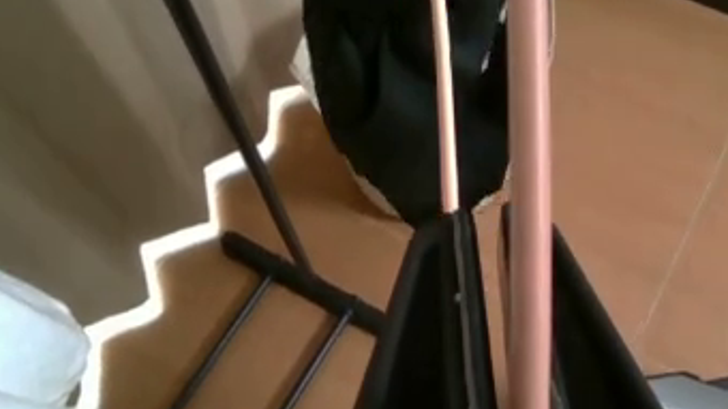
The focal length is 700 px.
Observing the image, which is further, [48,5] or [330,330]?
[330,330]

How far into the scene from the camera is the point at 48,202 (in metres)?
0.98

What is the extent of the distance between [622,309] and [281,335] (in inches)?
24.04

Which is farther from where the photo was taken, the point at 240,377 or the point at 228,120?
the point at 240,377

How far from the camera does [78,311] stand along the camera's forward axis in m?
1.14

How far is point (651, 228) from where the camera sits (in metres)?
1.26

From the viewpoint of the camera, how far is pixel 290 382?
3.958 feet

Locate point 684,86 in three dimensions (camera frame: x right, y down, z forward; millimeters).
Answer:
(670, -246, 1412)

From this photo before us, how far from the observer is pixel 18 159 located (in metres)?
0.94

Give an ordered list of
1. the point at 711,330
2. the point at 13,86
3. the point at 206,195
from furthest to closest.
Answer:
the point at 206,195, the point at 711,330, the point at 13,86

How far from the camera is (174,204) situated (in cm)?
127.9

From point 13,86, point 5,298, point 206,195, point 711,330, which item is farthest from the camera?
point 206,195

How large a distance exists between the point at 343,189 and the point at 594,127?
52.4 cm

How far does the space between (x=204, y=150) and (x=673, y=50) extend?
3.275ft

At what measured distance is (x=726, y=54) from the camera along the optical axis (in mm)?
1436

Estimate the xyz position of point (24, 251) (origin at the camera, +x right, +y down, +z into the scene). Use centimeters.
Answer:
(-44.3, 6.5, 95.7)

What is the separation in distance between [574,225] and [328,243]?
469 mm

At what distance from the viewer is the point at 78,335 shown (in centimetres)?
91.6

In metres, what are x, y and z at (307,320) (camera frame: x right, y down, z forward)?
(-0.099, 0.211, 1.261)

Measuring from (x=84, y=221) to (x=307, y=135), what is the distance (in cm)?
52.5

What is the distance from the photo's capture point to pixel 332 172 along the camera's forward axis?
55.93 inches

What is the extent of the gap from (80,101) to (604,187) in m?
0.92

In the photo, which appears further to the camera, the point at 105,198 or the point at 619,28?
the point at 619,28
